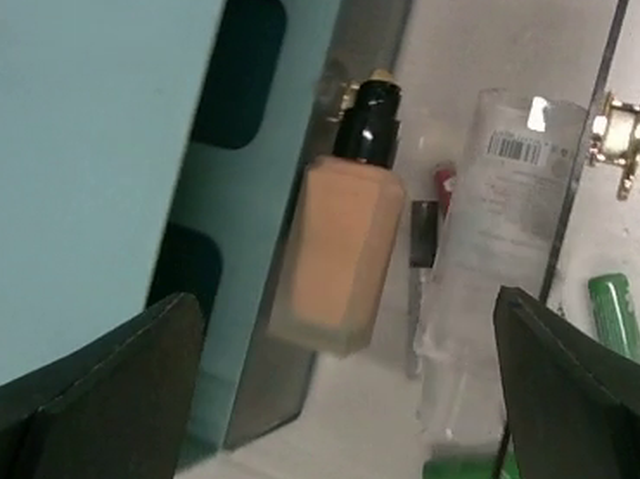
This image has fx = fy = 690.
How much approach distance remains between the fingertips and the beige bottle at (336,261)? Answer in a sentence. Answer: Ignoring sideways offset, the beige bottle at (336,261) is ahead of the fingertips along the gripper's pointing direction by 6.8 cm.
